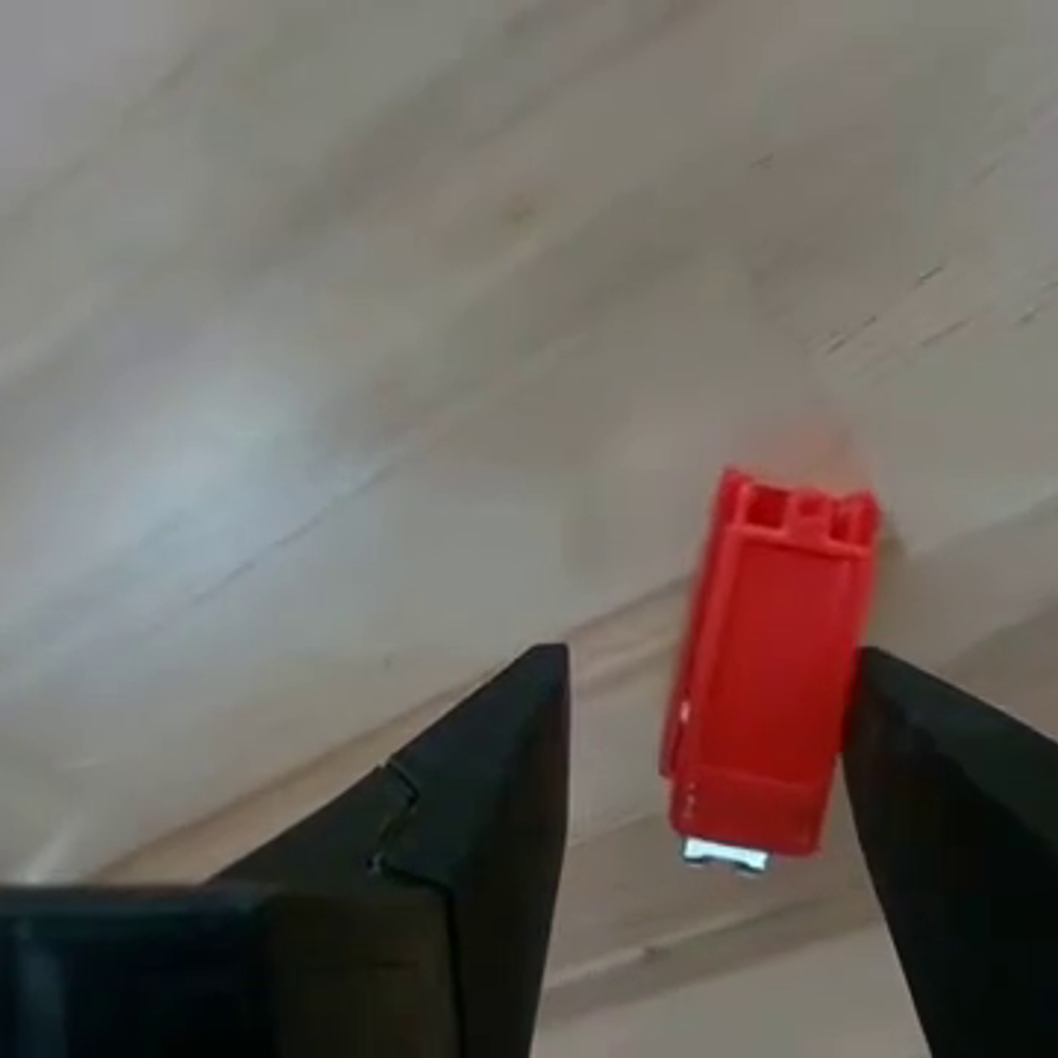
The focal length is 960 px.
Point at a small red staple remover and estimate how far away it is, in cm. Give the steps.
Pixel: (780, 592)
Endpoints: (727, 863), (802, 488)
Size in pixels = √((802 - 727)² + (863 - 488)²) = 382 px
Real size ≈ 4.3 cm
Distance = focal length · real size / size in pixels = 960 · 4.3 / 382 = 10.8 cm
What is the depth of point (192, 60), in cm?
9.6
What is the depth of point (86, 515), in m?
0.122
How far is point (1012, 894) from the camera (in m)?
0.067
